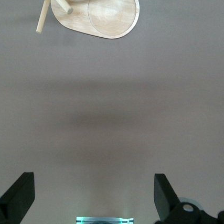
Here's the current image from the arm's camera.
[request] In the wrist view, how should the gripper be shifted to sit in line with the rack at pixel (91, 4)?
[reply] It needs 3.1 centimeters to the left and 26.5 centimeters up.
